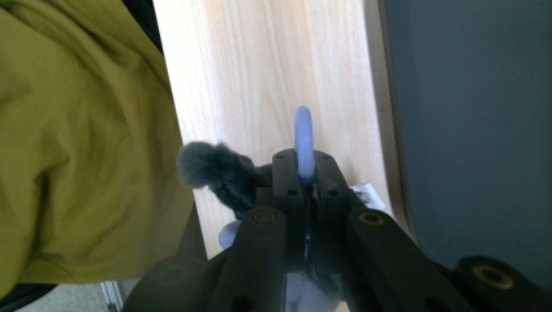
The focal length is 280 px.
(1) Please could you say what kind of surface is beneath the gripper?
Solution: It is a pale surface with a light wood grain.
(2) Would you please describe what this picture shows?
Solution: A black gripper is closed around a soft-looking bluish-grey item beside a dark fuzzy object, above a pale wooden surface with olive-green cloth to the left and a dark grey area to the right.
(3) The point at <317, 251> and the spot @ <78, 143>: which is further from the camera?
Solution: spot @ <78, 143>
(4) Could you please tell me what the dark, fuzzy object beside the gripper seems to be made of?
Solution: It seems to be made of soft, plush fabric.
